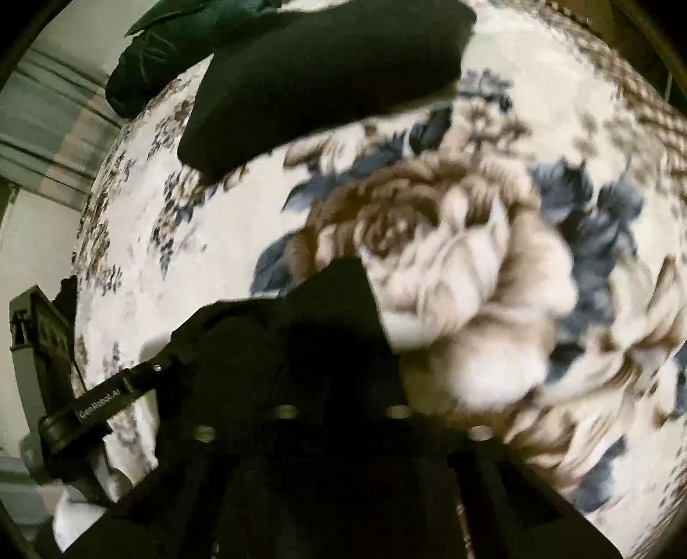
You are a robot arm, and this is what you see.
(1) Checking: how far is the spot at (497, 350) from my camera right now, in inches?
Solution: 5.4 inches
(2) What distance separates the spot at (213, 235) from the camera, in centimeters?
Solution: 26.4 centimeters
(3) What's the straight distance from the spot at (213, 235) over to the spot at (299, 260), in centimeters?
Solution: 12.8 centimeters
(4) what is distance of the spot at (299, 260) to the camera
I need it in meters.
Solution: 0.208 meters
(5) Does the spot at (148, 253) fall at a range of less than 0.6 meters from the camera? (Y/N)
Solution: Y
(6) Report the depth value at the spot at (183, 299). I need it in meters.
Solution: 0.270 meters
